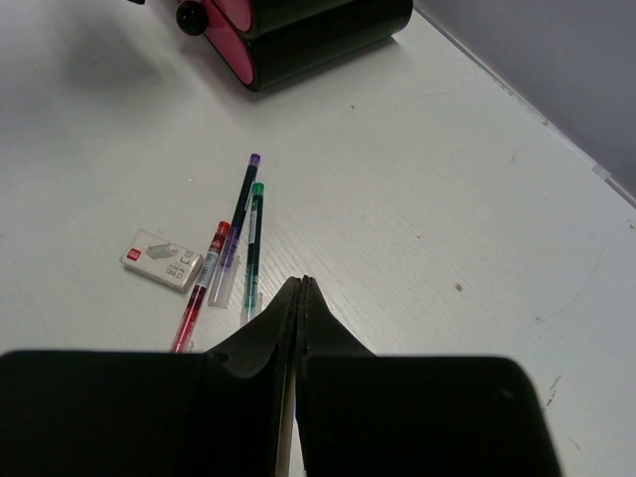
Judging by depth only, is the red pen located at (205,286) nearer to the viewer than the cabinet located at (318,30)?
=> yep
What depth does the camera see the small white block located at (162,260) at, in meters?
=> 0.297 meters
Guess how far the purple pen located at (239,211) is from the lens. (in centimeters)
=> 33.3 centimeters
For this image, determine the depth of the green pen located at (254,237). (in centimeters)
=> 32.3 centimeters
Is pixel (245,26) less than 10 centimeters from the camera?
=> nope
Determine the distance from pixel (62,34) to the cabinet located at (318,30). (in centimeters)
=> 26.4 centimeters
